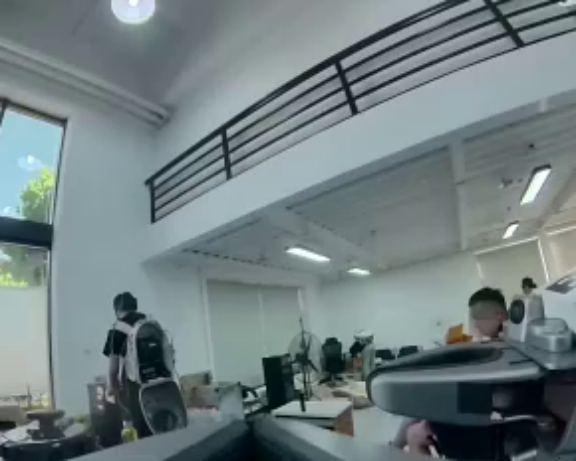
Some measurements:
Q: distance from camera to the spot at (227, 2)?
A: 450.4 cm, roughly.
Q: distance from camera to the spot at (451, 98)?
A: 276.5 cm, roughly.
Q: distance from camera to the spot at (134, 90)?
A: 511.0 cm, roughly.
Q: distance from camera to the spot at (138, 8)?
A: 363.4 cm, roughly.
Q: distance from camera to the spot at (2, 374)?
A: 253.3 cm, roughly.
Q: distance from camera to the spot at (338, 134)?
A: 333.0 cm, roughly.
